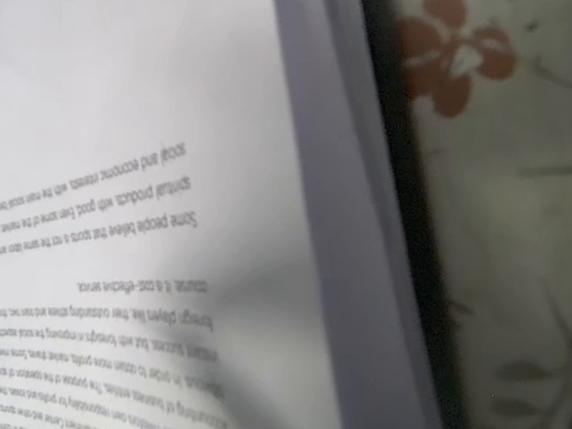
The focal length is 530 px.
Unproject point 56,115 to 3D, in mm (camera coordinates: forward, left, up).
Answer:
(125, 58, 23)

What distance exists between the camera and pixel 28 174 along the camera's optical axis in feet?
0.447

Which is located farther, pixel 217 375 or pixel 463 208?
pixel 217 375

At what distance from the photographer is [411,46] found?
8.6 cm

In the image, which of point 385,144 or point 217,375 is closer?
point 385,144

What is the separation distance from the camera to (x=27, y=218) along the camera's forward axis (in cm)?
14.1

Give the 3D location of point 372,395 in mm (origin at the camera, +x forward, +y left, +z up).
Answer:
(96, -14, -29)

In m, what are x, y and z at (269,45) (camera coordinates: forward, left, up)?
(0.092, 0.004, 0.028)

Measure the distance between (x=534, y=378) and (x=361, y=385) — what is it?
0.026m

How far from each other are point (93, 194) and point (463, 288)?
0.083 metres

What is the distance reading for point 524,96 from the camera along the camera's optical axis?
0.264 ft

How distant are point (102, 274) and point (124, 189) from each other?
2.4 centimetres

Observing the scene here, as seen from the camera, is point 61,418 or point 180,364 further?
point 61,418

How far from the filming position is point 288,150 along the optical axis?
9.5 cm

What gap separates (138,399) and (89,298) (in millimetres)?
27

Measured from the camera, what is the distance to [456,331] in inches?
3.63

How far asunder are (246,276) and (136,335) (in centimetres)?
3.9

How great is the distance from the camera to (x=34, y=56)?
0.410ft

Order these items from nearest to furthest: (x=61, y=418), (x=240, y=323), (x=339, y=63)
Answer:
1. (x=339, y=63)
2. (x=240, y=323)
3. (x=61, y=418)

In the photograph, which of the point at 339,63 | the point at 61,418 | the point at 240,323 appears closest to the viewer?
the point at 339,63

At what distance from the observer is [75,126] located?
0.399ft

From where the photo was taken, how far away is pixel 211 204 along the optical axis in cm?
10.6
